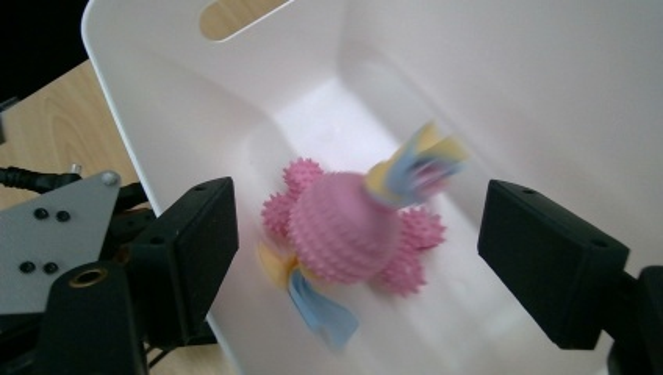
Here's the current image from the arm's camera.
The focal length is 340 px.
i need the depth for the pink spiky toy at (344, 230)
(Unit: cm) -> 15.8 centimetres.
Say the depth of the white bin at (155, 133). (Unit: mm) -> 149 millimetres.
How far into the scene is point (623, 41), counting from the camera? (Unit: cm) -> 13.2 centimetres.
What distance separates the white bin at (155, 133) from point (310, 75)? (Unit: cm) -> 15.6 centimetres.
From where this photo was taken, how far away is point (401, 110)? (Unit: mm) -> 268 millimetres.
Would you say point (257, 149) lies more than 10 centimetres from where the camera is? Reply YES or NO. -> YES.
